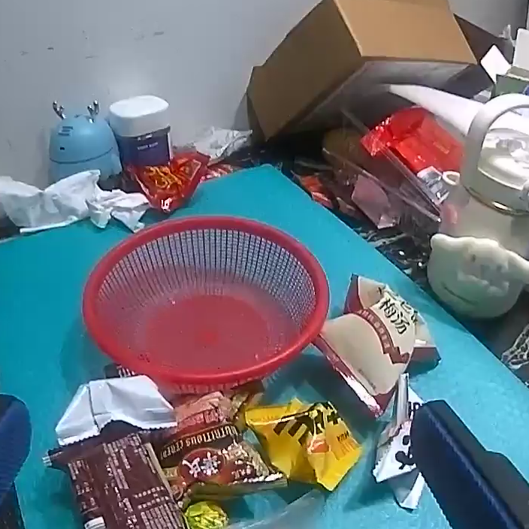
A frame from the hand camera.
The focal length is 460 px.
On which side should I place a label so it sits over the white-lidded jar, left or right?
left
With the gripper at the image centre, which of its sides is less likely to bump the white-lidded jar, right or left?
right
